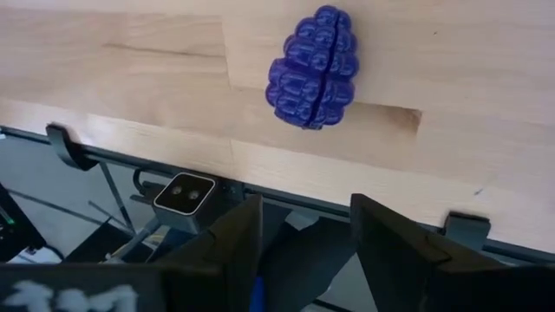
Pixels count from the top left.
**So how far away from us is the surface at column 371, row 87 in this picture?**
169 mm

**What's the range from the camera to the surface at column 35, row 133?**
340 mm

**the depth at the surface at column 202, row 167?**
268 mm

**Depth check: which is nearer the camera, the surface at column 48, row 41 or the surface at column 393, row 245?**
The surface at column 393, row 245

